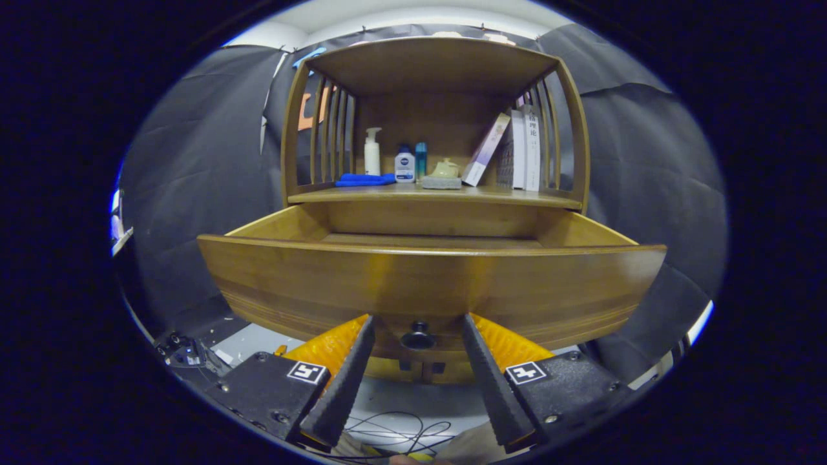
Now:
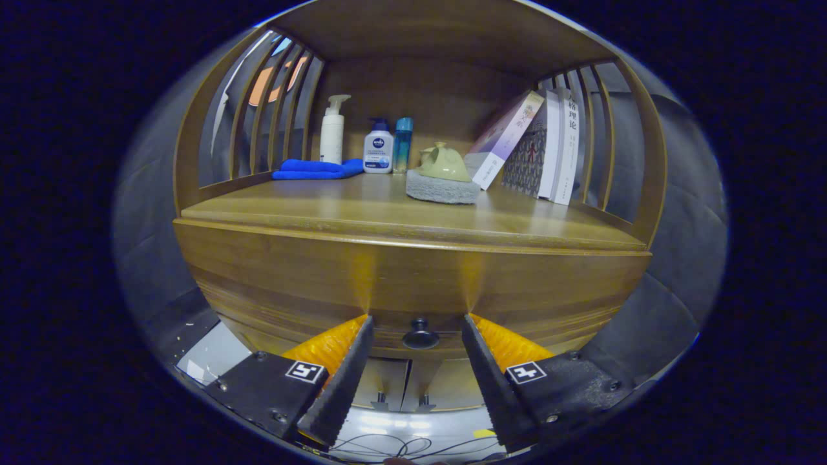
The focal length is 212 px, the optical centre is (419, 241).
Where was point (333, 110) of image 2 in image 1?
[371, 139]
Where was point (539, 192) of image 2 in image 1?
[513, 184]
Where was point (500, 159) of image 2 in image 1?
[482, 165]
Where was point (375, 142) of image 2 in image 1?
[402, 161]
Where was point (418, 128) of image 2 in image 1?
[431, 149]
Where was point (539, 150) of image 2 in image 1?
[511, 155]
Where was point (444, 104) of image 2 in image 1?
[446, 130]
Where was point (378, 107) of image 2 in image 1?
[402, 135]
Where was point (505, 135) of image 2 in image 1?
[484, 149]
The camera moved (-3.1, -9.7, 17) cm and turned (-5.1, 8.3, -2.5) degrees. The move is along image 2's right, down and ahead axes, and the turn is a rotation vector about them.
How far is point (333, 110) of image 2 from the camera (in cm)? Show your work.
Same point in image 1: (371, 139)
Lens distortion: too large to triangulate
Depth ≈ 30.5 cm
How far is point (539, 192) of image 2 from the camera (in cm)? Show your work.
Same point in image 1: (513, 184)
Lens distortion: too large to triangulate
Depth ≈ 30.3 cm
